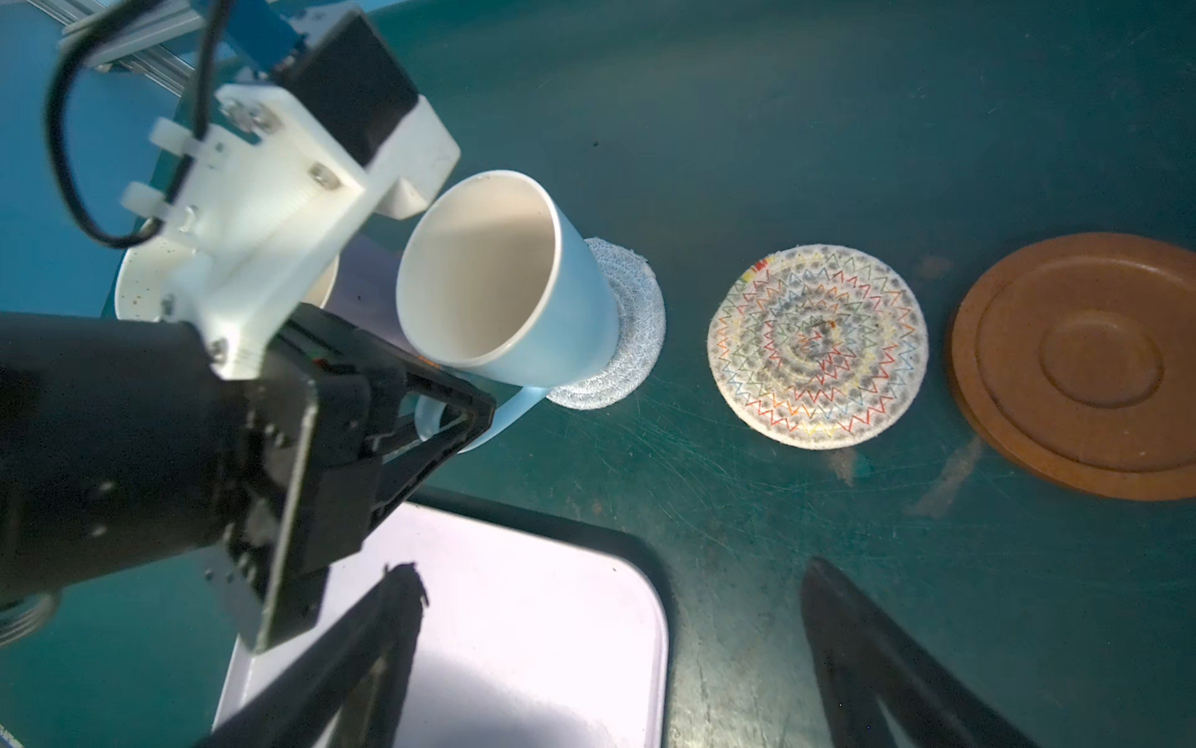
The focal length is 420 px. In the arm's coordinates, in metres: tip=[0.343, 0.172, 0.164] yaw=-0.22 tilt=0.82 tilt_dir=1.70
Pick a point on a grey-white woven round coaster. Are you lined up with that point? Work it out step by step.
Grey-white woven round coaster: at (631, 325)
Spot straight below the gripper: (689, 522)
Error right in the image ≈ -0.028 m
Error up in the image ≈ 0.110 m
Image right, in the arm's axes = (cos(yaw), sin(yaw)) = (cos(-0.22), sin(-0.22)) = (0.976, -0.218)
Image up, in the arm's axes = (-sin(yaw), cos(yaw)) = (0.218, 0.976)
Move = error right × image right + error up × image up = -0.028 × (0.976, -0.218) + 0.110 × (0.218, 0.976) = (-0.003, 0.113) m
New position = tip + move = (0.343, 0.172) + (-0.003, 0.113) = (0.340, 0.285) m
Distance to move = √((-0.003)² + 0.113²) = 0.113 m
Lined up (within 0.02 m)? 0.113 ≥ 0.02, so no
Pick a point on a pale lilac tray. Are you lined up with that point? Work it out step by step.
Pale lilac tray: at (517, 647)
Spot straight below the gripper: (689, 522)
Error right in the image ≈ -0.104 m
Error up in the image ≈ -0.066 m
Image right, in the arm's axes = (cos(yaw), sin(yaw)) = (cos(-0.22), sin(-0.22)) = (0.976, -0.218)
Image up, in the arm's axes = (-sin(yaw), cos(yaw)) = (0.218, 0.976)
Move = error right × image right + error up × image up = -0.104 × (0.976, -0.218) + (-0.066) × (0.218, 0.976) = (-0.116, -0.042) m
New position = tip + move = (0.343, 0.172) + (-0.116, -0.042) = (0.227, 0.130) m
Distance to move = √((-0.116)² + (-0.042)²) = 0.123 m
Lined up (within 0.02 m)? 0.123 ≥ 0.02, so no
